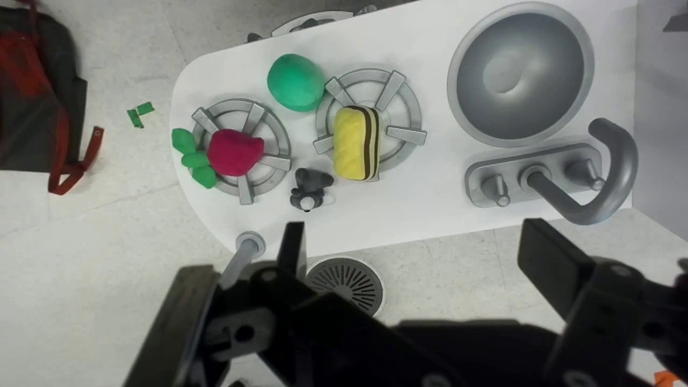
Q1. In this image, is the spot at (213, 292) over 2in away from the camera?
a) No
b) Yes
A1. b

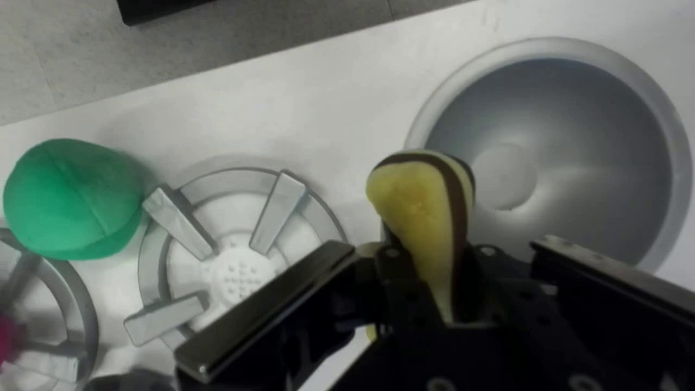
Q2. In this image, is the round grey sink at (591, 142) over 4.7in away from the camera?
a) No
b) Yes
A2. b

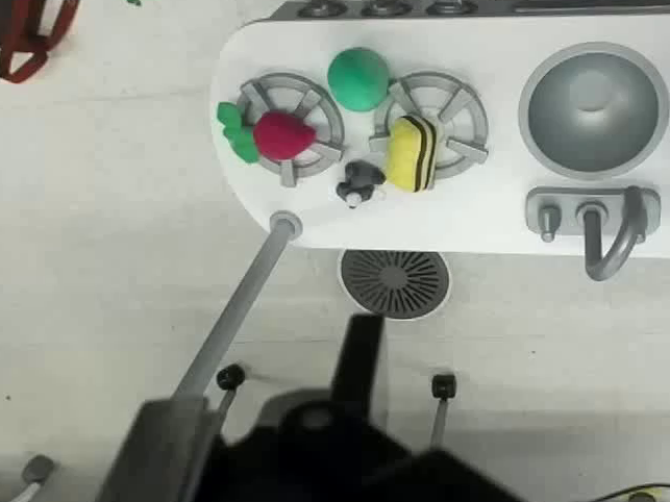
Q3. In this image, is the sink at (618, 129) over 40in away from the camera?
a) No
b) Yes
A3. a

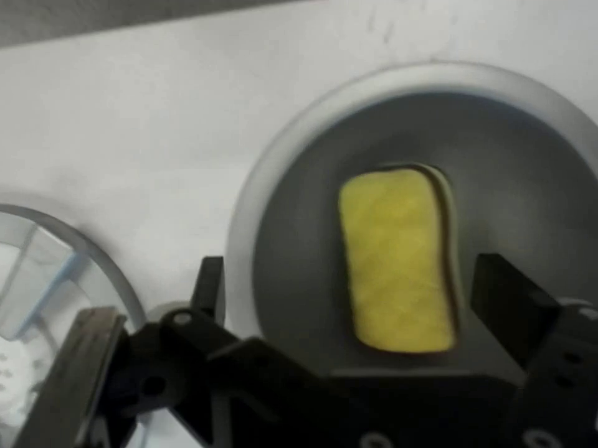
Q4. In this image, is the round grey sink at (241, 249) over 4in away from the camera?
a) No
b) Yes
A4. b

